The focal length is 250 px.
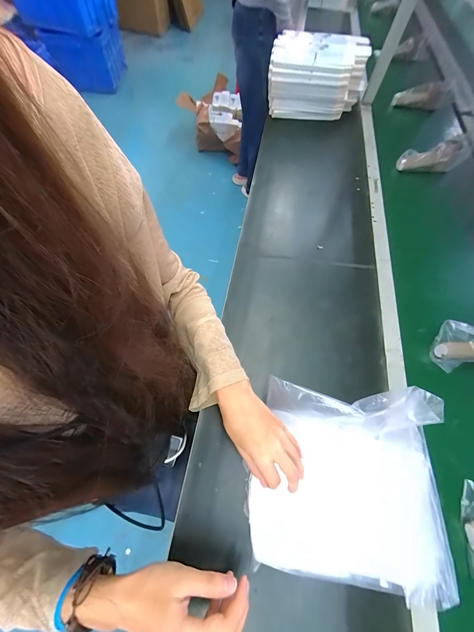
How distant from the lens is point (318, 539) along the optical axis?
1.096ft

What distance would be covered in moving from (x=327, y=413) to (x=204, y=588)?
0.233 m

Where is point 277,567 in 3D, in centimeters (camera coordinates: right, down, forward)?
(5.1, 31.7, 31.3)

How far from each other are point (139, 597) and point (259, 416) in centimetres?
21.5

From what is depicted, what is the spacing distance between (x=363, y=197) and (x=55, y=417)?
75.9 cm

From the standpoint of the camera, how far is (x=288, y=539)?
33.2 centimetres

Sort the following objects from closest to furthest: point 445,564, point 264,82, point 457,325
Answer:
point 445,564, point 457,325, point 264,82

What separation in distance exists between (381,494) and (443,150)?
0.810m

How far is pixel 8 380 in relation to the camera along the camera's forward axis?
0.606 ft

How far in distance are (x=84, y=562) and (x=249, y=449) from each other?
22.7 centimetres

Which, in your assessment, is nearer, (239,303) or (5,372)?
(5,372)

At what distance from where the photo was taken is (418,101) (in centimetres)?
80.6

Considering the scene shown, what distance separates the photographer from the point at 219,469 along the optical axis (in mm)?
377

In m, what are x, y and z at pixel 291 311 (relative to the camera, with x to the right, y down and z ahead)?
(0.110, -0.009, 0.502)

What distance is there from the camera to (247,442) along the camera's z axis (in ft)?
1.032

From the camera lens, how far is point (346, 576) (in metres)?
0.311

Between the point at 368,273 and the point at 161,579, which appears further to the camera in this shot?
the point at 368,273

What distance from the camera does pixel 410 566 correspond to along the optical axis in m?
0.312

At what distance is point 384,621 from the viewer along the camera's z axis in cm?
30.1

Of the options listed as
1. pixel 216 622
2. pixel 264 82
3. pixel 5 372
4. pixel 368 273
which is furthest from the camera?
pixel 264 82

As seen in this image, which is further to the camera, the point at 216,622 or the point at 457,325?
the point at 457,325

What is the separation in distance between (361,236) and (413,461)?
19.60 inches

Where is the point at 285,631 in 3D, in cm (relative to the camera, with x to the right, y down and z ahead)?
(5.9, 38.5, 30.3)
